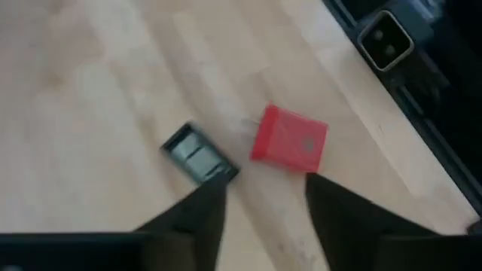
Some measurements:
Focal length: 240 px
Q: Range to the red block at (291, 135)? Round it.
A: Around 8 inches
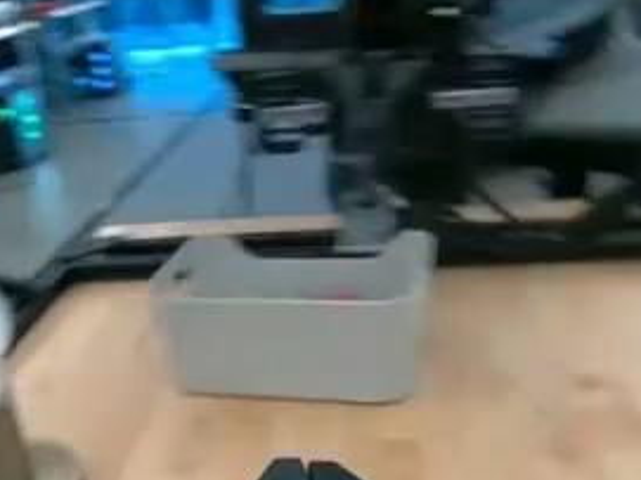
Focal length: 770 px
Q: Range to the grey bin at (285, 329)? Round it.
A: Around 21 inches
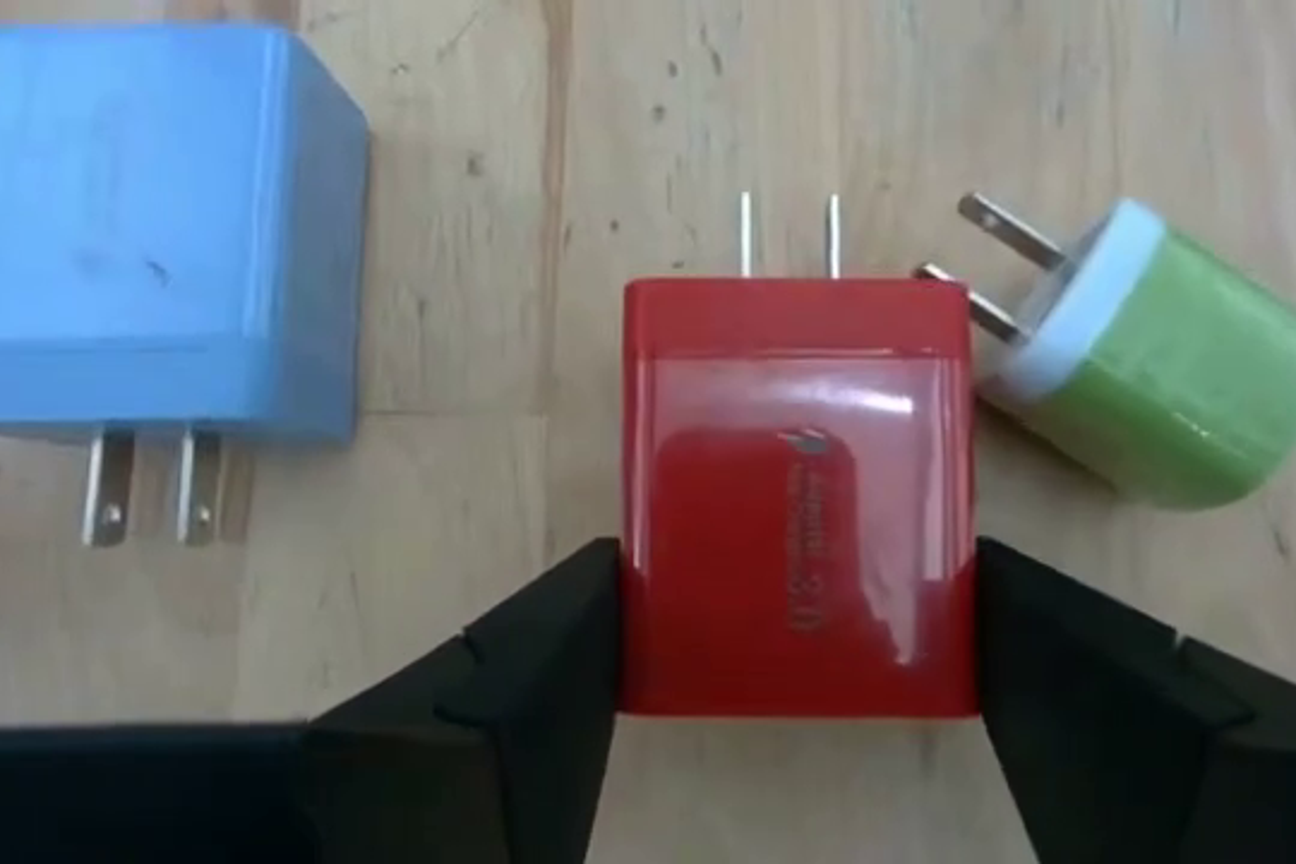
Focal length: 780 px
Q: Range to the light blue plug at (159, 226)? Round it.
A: Around 4 inches
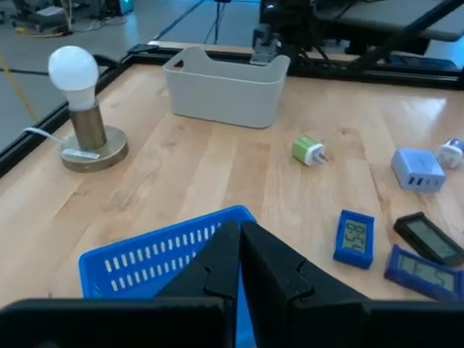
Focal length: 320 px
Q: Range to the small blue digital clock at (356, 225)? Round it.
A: Around 14 inches
